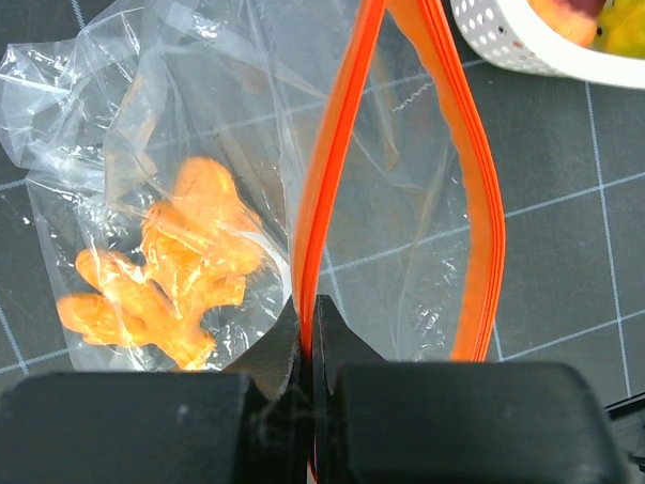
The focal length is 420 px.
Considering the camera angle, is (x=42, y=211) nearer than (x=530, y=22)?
No

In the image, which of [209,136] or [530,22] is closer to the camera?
[530,22]

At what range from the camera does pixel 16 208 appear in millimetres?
251

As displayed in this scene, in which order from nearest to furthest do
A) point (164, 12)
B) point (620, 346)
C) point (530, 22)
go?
1. point (530, 22)
2. point (164, 12)
3. point (620, 346)

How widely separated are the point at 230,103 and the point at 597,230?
281 millimetres

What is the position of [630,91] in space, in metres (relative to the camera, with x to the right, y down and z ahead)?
(0.224, -0.110, 0.305)

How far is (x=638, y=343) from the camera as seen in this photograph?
33.6 centimetres

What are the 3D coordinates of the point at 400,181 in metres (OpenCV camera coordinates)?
(0.053, -0.041, 0.285)

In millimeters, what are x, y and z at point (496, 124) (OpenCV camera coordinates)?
(121, -82, 292)

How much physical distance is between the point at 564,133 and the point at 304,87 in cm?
19.1

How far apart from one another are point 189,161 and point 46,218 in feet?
0.313

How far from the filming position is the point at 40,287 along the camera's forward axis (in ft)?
0.850

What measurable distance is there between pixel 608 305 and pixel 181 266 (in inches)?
12.57

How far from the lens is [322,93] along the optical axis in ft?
0.835

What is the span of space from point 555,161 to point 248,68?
0.734 ft

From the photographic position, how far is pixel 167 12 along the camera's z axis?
9.76 inches

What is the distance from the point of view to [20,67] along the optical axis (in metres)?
0.242

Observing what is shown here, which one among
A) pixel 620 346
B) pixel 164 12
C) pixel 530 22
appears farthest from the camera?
pixel 620 346

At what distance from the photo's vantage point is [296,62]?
25.5 centimetres

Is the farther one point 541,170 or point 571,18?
point 541,170

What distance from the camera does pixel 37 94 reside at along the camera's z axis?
9.66 inches

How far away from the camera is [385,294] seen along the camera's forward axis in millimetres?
295

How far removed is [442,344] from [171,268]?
0.195 m
